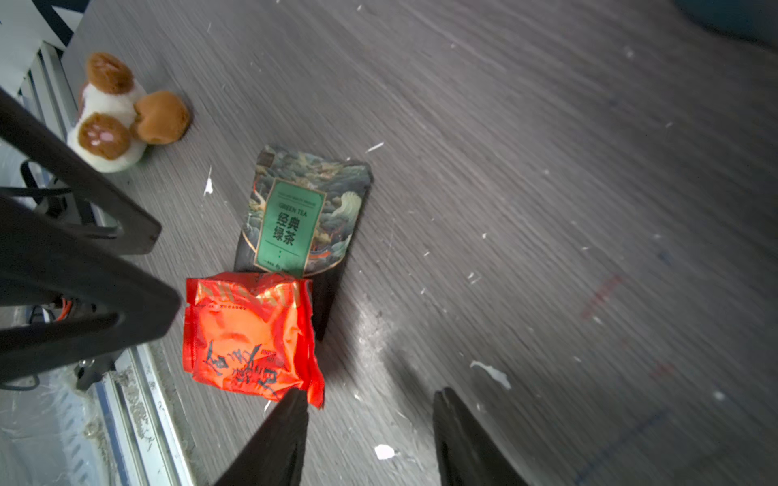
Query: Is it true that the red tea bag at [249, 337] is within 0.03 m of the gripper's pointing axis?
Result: No.
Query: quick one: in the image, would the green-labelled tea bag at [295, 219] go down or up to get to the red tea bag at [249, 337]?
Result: Down.
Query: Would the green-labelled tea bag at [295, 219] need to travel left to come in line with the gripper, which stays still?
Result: No.
